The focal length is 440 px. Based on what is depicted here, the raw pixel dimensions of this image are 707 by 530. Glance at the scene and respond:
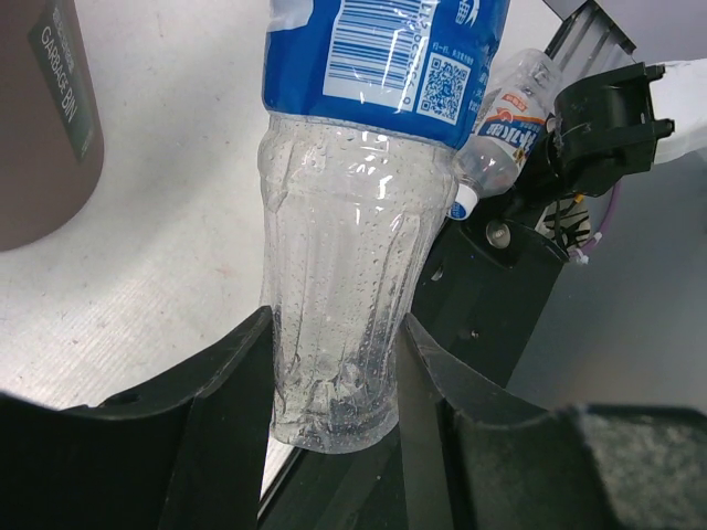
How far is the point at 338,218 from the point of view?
4.38 inches

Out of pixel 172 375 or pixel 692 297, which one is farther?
pixel 692 297

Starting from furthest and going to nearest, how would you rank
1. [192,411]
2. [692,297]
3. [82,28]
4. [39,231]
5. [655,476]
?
[692,297] → [82,28] → [39,231] → [192,411] → [655,476]

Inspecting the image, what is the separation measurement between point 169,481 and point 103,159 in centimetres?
32.9

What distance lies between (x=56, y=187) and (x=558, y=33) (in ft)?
1.93

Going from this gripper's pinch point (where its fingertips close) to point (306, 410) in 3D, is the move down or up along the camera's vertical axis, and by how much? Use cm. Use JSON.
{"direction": "down", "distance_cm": 2.5}

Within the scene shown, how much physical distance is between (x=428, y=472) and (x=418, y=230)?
0.06 m

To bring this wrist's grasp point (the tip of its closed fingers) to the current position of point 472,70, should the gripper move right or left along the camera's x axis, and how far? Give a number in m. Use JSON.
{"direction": "right", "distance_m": 0.035}

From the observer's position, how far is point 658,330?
509 mm

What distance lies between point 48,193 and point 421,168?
0.24 meters

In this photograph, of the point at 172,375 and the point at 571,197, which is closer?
the point at 172,375

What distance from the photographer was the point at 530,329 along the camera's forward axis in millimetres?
438

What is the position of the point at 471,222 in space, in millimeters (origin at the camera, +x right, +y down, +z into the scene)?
(118, -47, 426)

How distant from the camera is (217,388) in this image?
0.08 m

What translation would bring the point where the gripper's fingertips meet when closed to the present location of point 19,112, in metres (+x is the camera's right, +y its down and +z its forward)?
(-0.130, -0.081, 0.025)

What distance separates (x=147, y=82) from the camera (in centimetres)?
34.9

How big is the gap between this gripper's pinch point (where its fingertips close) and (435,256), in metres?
0.28

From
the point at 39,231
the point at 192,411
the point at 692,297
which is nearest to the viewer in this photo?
the point at 192,411

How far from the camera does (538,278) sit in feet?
1.49

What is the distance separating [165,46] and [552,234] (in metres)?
0.42

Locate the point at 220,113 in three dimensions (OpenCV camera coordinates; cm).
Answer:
(-11.1, -13.3, 36.6)

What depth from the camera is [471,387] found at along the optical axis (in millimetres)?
83

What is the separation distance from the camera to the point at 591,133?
338 mm

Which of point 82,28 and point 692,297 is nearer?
point 82,28

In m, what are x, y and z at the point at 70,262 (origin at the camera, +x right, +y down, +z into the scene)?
(-0.199, -0.006, 0.305)

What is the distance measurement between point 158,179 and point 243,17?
0.18m

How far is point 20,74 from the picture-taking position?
0.527 feet
